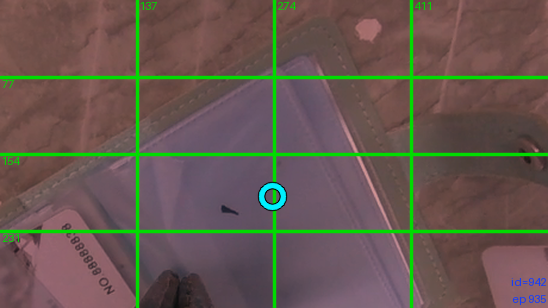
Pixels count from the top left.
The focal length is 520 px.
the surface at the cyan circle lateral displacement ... 2.7 centimetres right
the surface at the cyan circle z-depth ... 15.5 centimetres
